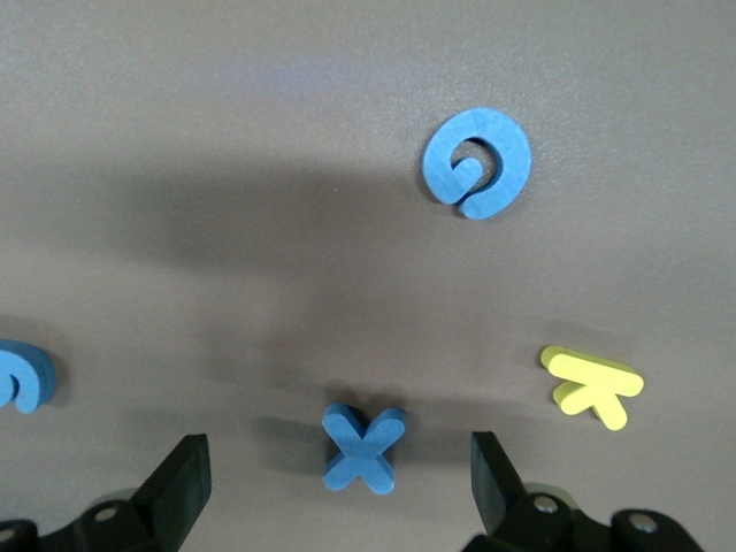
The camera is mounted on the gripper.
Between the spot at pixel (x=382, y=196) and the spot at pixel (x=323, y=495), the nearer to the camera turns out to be the spot at pixel (x=382, y=196).
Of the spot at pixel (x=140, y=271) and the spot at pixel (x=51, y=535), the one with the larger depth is the spot at pixel (x=140, y=271).
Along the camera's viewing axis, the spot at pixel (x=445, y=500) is 167 mm out.
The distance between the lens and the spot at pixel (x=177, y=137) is 138 mm.
